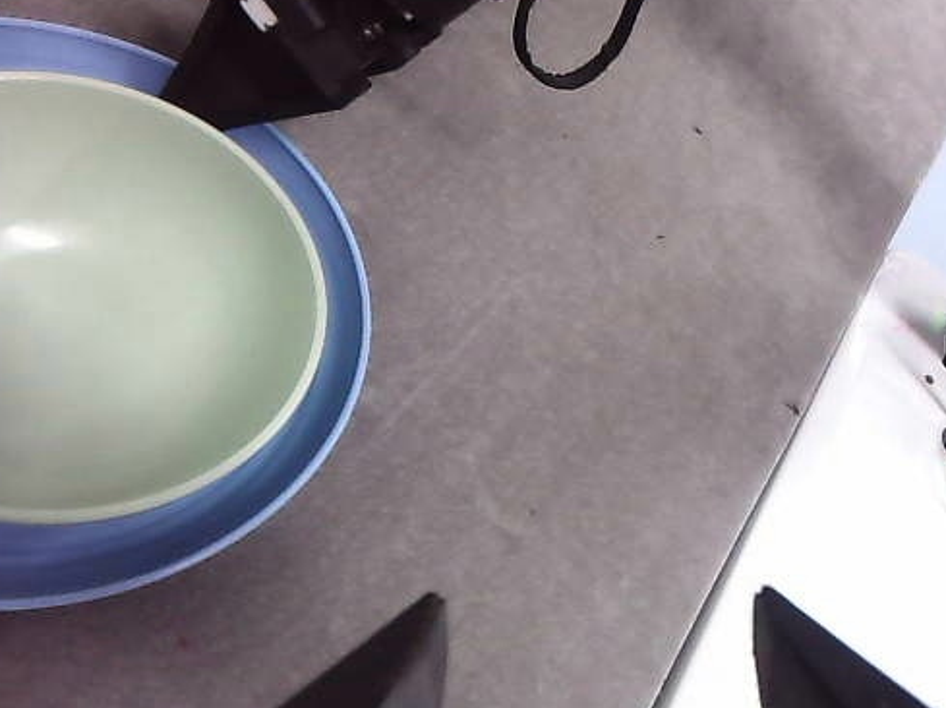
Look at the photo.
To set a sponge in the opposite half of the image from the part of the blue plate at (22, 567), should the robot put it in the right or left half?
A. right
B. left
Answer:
A
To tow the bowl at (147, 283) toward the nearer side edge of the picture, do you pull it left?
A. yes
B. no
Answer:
A
